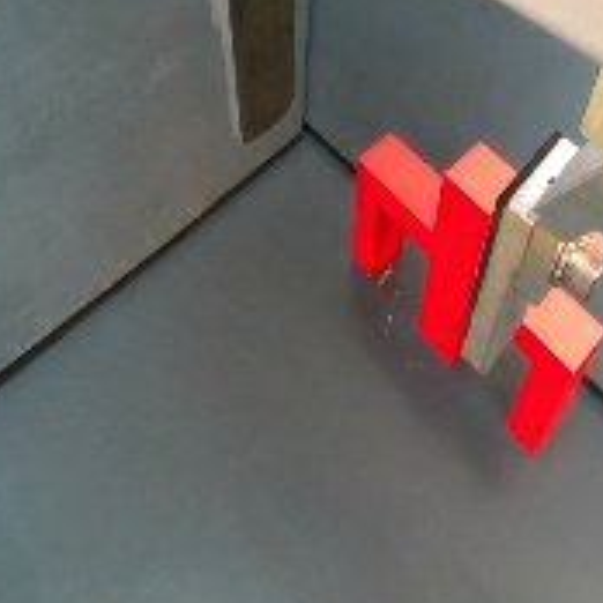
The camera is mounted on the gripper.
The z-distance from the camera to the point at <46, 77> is 34.9 centimeters.
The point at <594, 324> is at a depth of 27.0 centimeters.
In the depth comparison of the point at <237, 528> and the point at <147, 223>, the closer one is the point at <237, 528>.
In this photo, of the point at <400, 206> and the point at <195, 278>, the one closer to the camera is the point at <400, 206>.
